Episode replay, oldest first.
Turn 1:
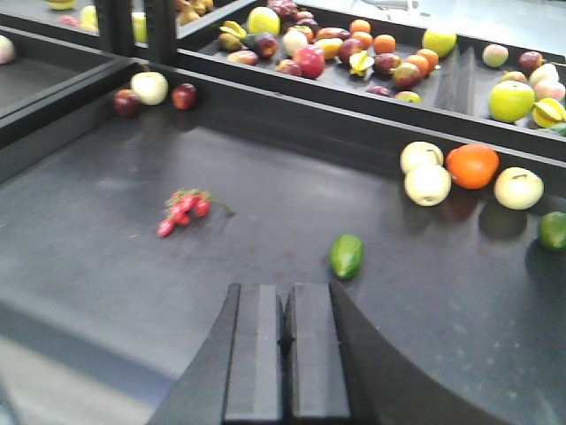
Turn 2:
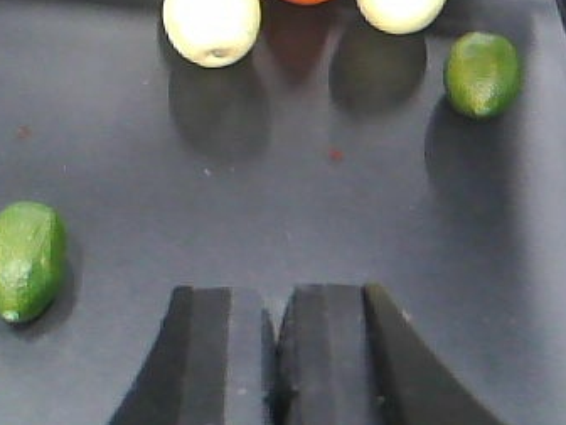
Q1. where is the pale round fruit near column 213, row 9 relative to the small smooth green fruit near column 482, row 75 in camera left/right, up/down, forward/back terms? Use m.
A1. 0.216 left, then 0.053 up, then 0.000 forward

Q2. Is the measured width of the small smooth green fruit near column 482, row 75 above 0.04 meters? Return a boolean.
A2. True

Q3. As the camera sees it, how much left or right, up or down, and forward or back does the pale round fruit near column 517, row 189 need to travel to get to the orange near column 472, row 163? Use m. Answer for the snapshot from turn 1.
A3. 0.069 left, then 0.053 up, then 0.034 forward

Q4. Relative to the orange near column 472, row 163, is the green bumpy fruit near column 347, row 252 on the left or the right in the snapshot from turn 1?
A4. left

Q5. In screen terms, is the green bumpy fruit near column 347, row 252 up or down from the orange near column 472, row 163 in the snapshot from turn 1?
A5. down

